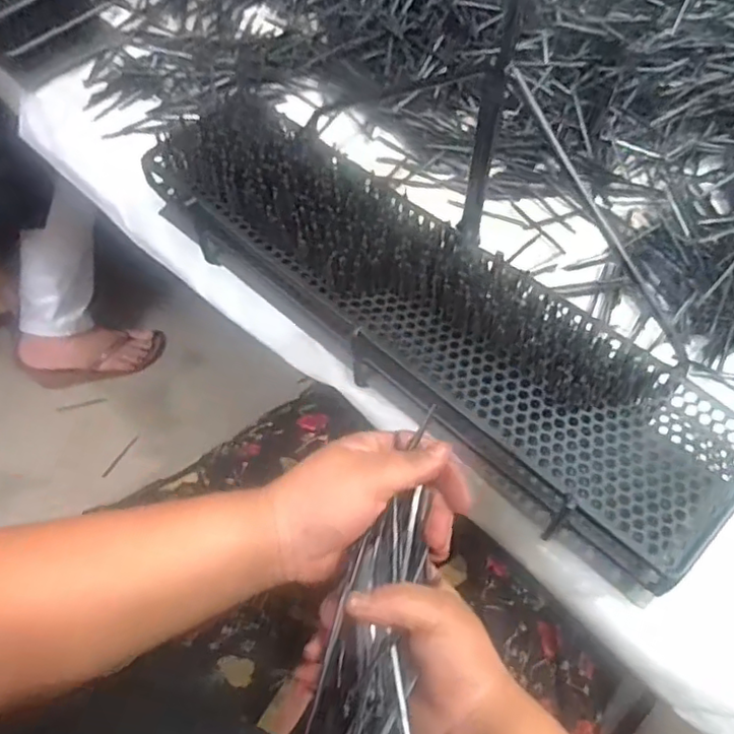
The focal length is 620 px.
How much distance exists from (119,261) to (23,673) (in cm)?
98.9

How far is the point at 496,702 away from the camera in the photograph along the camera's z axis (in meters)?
0.316

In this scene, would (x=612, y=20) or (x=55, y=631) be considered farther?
(x=612, y=20)

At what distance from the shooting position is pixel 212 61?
81.1 centimetres

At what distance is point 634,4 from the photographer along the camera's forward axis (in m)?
0.881

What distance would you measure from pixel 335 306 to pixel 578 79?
0.450 metres

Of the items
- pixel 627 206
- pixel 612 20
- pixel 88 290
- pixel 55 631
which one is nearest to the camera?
pixel 55 631

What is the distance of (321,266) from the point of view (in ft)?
1.759

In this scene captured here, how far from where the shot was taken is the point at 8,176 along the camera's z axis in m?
1.007

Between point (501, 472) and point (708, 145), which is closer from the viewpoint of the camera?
point (501, 472)

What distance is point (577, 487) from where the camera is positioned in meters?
0.431

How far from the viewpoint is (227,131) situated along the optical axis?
2.019 ft

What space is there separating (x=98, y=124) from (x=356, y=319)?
45.3 cm

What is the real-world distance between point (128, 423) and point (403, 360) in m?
0.756

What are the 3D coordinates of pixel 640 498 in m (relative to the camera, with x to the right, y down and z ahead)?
(0.198, 0.096, 0.426)

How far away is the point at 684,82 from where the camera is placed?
29.91 inches

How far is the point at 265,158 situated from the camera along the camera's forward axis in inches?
23.41

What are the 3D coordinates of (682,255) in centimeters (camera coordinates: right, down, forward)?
(32.8, -11.3, 64.0)

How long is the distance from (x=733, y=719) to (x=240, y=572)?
0.395 meters

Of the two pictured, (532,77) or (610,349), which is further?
(532,77)

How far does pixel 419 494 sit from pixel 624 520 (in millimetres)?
163

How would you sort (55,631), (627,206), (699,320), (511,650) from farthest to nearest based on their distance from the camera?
1. (627,206)
2. (699,320)
3. (511,650)
4. (55,631)

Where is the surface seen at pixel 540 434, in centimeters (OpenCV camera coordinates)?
(13.3, 5.2, 46.0)
